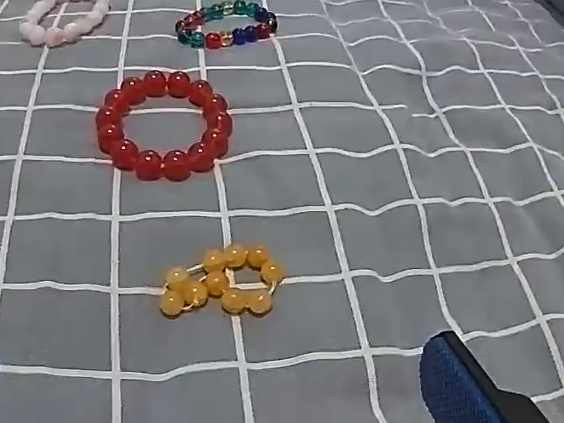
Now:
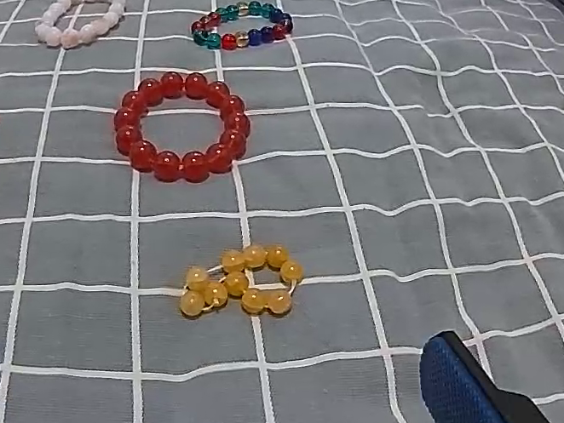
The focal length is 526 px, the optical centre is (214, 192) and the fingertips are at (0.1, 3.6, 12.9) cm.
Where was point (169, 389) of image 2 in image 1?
[149, 388]
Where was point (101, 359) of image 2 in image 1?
[80, 358]
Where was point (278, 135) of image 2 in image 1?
[260, 134]
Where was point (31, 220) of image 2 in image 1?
[13, 218]
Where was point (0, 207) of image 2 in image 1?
out of view
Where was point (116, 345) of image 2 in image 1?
[95, 344]
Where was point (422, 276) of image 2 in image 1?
[404, 275]
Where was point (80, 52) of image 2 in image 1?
[64, 50]
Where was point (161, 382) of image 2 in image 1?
[140, 381]
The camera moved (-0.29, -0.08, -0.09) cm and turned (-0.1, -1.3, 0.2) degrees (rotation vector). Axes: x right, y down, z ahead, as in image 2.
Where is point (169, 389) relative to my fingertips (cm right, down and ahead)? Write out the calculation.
In image 1: (149, 388)
Lens distortion: too large to triangulate
Depth by eye ≈ 18.2 cm
Right of the camera ≈ -1.6 cm
Down from the camera ≈ 7.2 cm
From the fingertips = (right, down, depth) - fingertips = (-1.6, 7.2, 18.2) - (0.1, 3.6, 12.9) = (-1.7, 3.6, 5.3) cm
Is that point where the fingertips would close? no
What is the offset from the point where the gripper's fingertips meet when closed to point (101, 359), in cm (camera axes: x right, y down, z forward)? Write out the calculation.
In image 1: (80, 358)
Lens distortion: too large to triangulate
Depth by eye ≈ 18.7 cm
Right of the camera ≈ -4.2 cm
Down from the camera ≈ 6.3 cm
From the fingertips = (right, down, depth) - fingertips = (-4.2, 6.3, 18.7) - (0.1, 3.6, 12.9) = (-4.3, 2.7, 5.8) cm
Is that point where the fingertips would close? no
